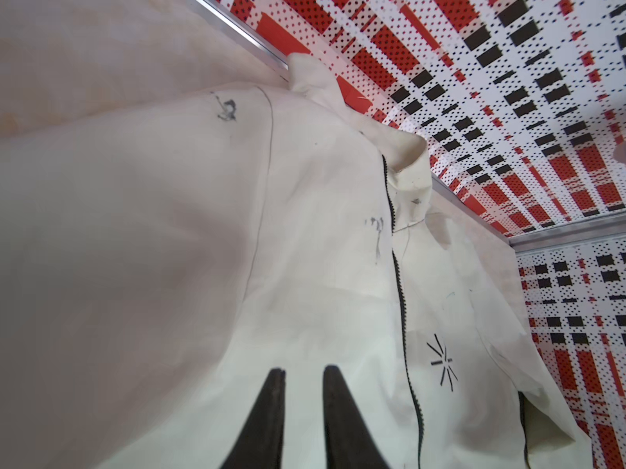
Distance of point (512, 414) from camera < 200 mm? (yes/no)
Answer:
no
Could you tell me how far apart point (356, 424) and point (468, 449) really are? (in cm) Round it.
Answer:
32 cm
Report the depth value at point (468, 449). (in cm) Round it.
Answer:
29 cm
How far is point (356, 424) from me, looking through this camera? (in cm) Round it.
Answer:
7 cm
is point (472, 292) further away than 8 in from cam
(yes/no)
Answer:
yes
